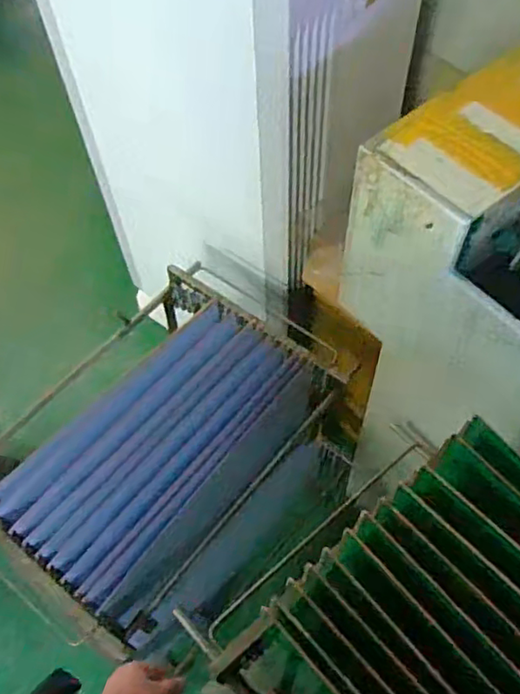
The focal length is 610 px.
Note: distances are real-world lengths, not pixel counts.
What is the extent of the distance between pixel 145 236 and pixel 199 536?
82.1cm

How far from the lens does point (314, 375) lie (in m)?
1.08

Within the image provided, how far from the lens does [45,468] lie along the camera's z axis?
0.97 meters

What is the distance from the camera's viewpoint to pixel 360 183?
0.66 metres

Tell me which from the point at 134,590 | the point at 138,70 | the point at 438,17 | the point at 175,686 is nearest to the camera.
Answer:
the point at 175,686

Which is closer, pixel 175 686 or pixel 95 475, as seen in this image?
pixel 175 686

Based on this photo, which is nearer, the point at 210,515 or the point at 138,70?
the point at 210,515

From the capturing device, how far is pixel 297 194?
1.08m

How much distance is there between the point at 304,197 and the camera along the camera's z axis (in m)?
1.10

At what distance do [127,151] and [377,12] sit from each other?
670mm

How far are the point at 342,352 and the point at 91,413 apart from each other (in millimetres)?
533

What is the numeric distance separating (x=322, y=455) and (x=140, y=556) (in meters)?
0.49

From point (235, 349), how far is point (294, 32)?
0.50 metres

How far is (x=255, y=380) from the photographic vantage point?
1.05 m

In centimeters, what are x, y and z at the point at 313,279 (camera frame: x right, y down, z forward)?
(10.6, -13.1, 122.1)

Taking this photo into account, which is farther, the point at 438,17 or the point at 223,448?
the point at 438,17

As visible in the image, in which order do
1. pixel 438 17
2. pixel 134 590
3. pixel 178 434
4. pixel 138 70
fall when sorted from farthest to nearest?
pixel 138 70
pixel 438 17
pixel 178 434
pixel 134 590

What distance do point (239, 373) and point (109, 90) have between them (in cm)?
68.7

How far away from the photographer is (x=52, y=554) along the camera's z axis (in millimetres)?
894

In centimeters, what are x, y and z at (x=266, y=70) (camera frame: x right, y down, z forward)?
(0.9, -38.0, 86.5)

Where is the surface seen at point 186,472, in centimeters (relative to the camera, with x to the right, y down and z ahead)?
(-11.5, 19.9, 94.7)

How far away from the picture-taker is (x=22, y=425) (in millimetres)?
1178

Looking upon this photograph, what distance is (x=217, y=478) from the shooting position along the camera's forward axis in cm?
98.6
